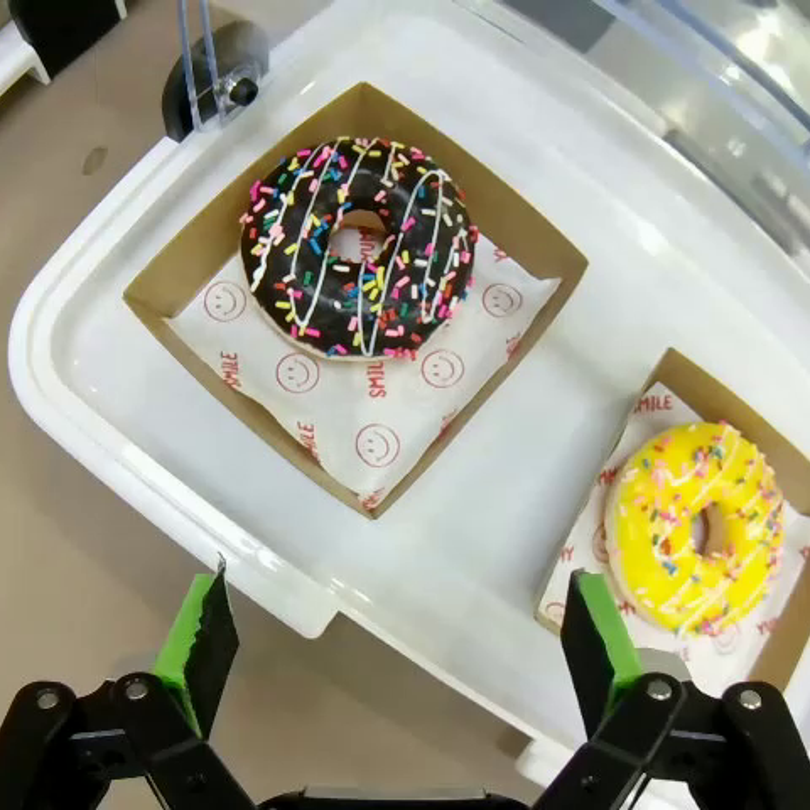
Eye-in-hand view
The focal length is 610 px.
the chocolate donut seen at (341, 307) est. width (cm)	9.0
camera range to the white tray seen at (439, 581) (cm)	24.1
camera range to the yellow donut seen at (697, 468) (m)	0.229
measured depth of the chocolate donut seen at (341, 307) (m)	0.220
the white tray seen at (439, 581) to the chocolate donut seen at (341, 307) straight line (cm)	11.5
